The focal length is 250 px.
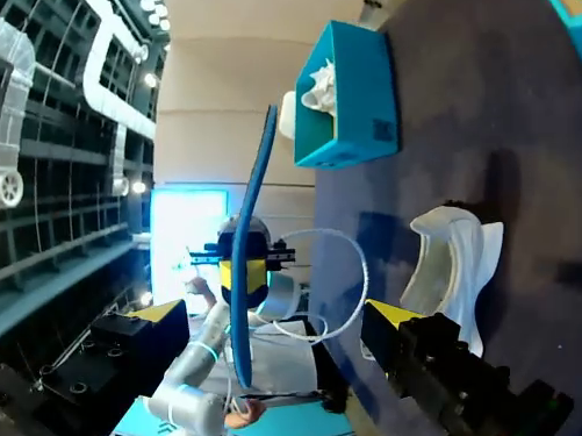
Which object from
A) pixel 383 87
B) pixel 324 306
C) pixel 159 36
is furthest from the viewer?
pixel 159 36

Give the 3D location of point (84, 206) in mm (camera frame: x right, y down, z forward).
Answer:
(-4765, -254, 4172)

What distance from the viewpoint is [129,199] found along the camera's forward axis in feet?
18.39

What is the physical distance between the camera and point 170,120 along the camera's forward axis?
185.6 cm

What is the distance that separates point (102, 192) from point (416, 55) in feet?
21.81

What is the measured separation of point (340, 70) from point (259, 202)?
5.882 ft

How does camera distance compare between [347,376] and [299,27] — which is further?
[299,27]

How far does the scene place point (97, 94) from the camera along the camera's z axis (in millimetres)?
3038

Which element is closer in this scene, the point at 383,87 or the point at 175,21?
the point at 383,87

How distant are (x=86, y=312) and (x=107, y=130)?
441.8cm

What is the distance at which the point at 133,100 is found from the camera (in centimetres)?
474.9

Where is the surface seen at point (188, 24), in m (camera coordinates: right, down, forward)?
(-0.895, -1.756, 1.561)

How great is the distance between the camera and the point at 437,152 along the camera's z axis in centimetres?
34.5

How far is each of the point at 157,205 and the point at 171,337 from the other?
1976mm

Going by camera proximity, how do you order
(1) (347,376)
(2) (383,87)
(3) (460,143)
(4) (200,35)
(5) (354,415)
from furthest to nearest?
(5) (354,415) > (4) (200,35) > (1) (347,376) > (2) (383,87) > (3) (460,143)

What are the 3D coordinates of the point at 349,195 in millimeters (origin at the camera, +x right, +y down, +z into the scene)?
(170, -64, 699)

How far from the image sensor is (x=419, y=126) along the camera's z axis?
381 mm

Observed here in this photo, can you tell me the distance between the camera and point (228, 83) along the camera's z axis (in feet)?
6.20

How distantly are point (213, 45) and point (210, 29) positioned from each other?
0.570ft

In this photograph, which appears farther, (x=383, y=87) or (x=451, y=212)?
(x=383, y=87)

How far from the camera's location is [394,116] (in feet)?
1.45

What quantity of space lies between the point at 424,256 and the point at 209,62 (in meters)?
2.30

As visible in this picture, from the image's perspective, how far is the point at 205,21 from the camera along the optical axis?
61.91 inches
